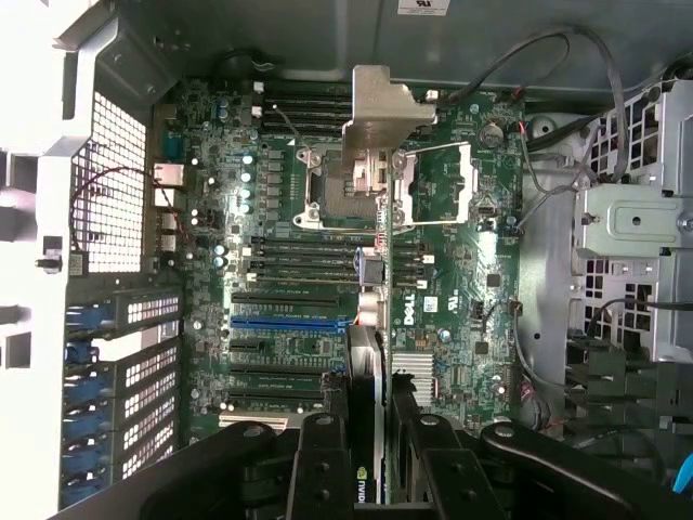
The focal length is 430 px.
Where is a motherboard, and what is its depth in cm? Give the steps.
Location: (279, 246)
Edges: (184, 261), (517, 262)
Apparent size = √((517 − 184)² + (262 − 261)²) = 333 px
True size ≈ 28.3 cm
Distance = focal length × true size ÷ apparent size = 430 × 28.3 ÷ 333 = 36.5 cm
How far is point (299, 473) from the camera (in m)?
0.081
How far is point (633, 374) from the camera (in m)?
0.286
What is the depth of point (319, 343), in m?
0.360
